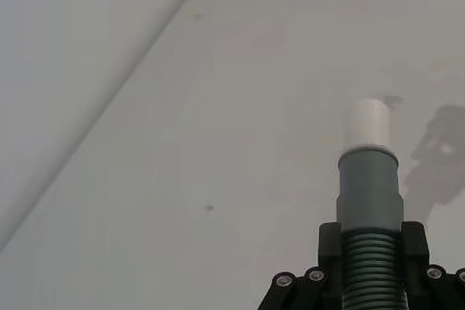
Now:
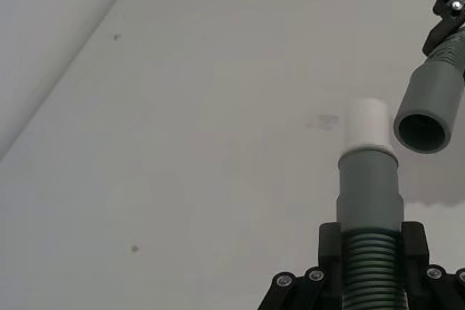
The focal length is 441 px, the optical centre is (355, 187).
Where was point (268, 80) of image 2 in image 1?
[332, 60]
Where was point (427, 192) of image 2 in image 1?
out of view
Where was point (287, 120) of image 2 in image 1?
[348, 100]
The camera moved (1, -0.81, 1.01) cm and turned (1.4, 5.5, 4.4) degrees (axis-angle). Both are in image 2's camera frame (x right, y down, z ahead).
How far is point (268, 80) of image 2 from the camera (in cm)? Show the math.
Same point in image 1: (332, 60)
Lens distortion: small
Without the rotation = (332, 60) rotated by (-1.4, -5.5, -4.4) degrees = (280, 74)
Shift in x = 280 − 268 = 12 px
Pixels from centre = 280 − 355 = -75 px
Depth = (focal length × move right − pixels from centre × move ahead) ÷ shift = (441 × 1 − (-75) × 1.01) ÷ 12 = (441 − (-75.75)) ÷ 12 = 516.75 ÷ 12 = 43.1 cm
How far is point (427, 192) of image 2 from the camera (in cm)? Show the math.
Same point in image 1: out of view, so can't triangulate
Estimated depth ≈ 33.6 cm
